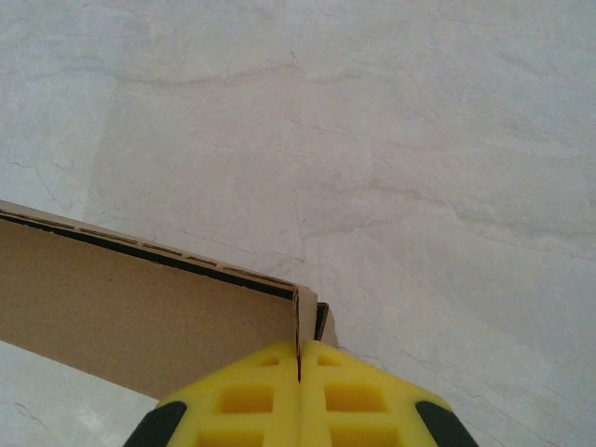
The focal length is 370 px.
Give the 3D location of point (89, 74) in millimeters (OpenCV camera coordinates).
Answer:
(-207, -152, 368)

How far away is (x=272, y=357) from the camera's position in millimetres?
82

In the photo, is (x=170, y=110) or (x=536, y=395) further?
(x=170, y=110)

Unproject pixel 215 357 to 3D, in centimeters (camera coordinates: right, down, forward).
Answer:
(-2.3, 3.9, 10.8)

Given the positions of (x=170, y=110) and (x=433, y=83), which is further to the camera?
(x=170, y=110)

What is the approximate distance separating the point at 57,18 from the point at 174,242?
329mm

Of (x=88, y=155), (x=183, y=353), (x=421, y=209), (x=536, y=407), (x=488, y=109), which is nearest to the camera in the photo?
(x=183, y=353)

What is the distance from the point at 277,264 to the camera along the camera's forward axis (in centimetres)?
26.7

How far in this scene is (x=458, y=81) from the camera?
30.7cm

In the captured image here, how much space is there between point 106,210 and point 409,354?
0.259 m

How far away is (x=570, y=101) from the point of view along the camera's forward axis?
0.285 metres

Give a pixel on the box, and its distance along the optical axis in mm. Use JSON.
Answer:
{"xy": [139, 327], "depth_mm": 115}

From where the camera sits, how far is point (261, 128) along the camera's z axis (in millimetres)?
315

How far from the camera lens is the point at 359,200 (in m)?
0.277

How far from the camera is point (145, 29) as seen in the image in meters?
0.384

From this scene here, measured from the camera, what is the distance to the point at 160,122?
332mm

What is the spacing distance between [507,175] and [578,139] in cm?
6.3

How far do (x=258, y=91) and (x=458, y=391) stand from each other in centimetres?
28.1
